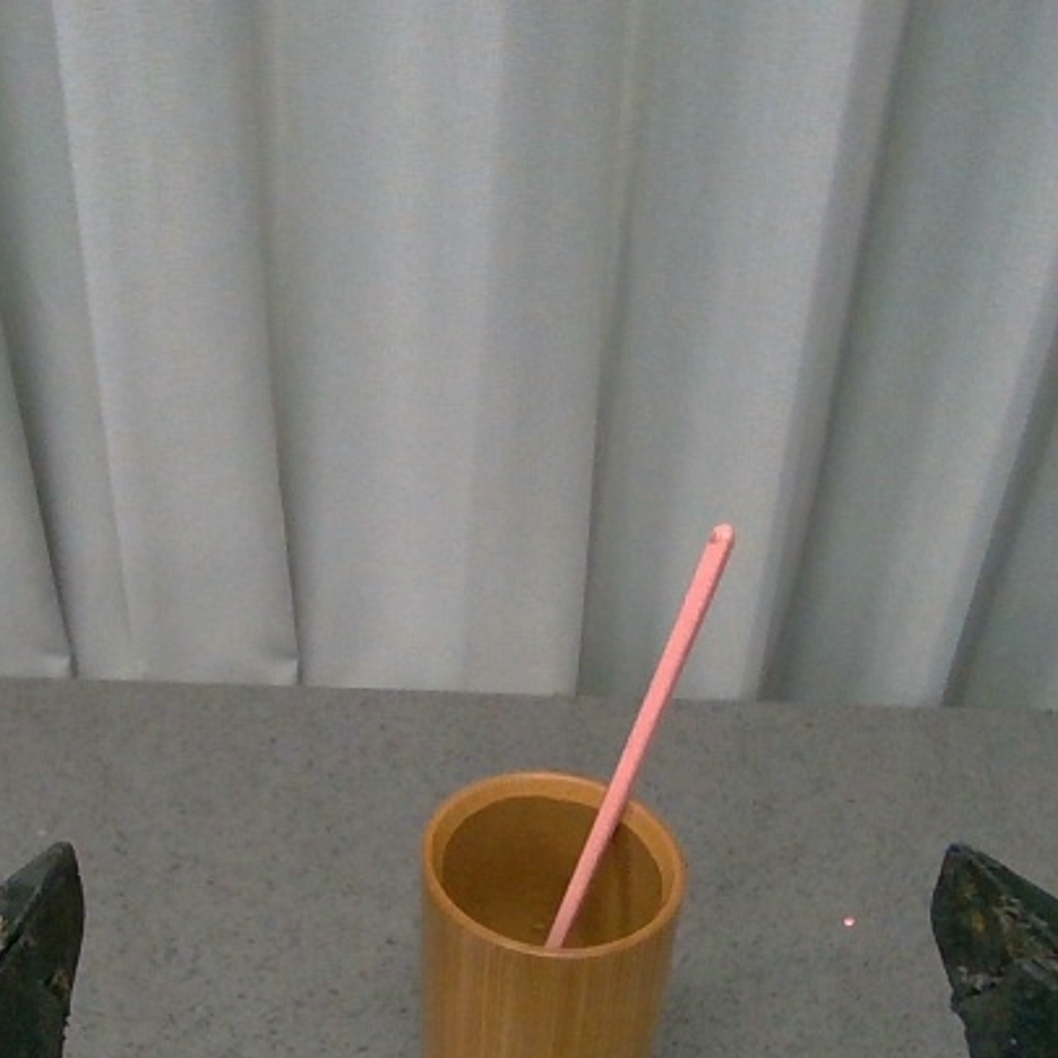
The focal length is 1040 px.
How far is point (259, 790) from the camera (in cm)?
55.1
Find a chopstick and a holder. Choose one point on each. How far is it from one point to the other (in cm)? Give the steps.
Chopstick: at (637, 738), depth ≈ 33.1 cm
Holder: at (556, 1046), depth ≈ 31.1 cm
Difference across the image ≈ 9.5 cm
Depth difference = 33.1 - 31.1 = 2.0 cm
Distance = √(difference across the image² + depth difference²) = √(9.5² + 2.0²) = 9.7 cm
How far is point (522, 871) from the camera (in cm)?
36.9
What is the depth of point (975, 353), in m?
0.535
